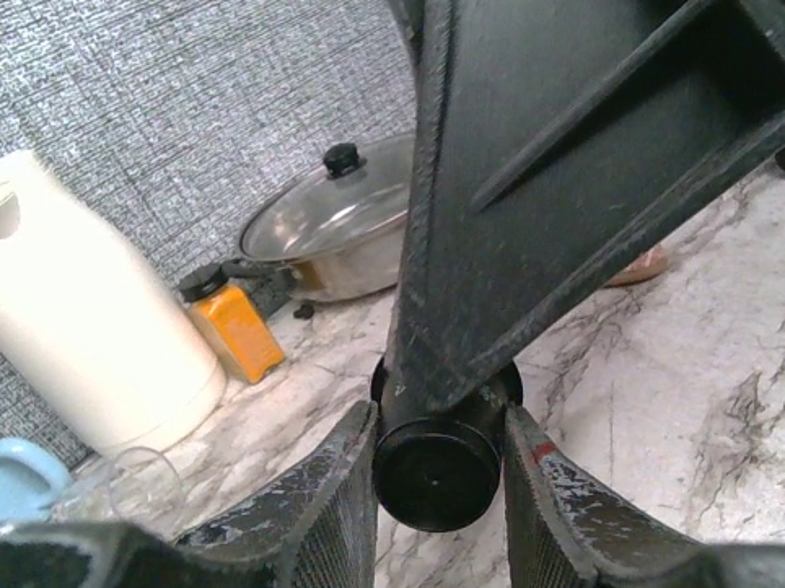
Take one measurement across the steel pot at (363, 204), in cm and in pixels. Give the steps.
Physical span ≈ 15.8 cm
Opposite edges: (316, 300), (330, 148)
Apparent span = √((330 − 316)² + (300 − 148)²) = 153 px
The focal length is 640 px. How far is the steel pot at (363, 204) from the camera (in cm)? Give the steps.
Depth = focal length × physical span ÷ apparent span = 640 × 15.8 ÷ 153 = 66.1 cm
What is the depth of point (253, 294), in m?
0.689
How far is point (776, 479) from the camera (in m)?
0.317
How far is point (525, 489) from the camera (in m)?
0.094
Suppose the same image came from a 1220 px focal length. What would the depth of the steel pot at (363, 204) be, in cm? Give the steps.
Depth = focal length × physical span ÷ apparent span = 1220 × 15.8 ÷ 153 = 126.0 cm
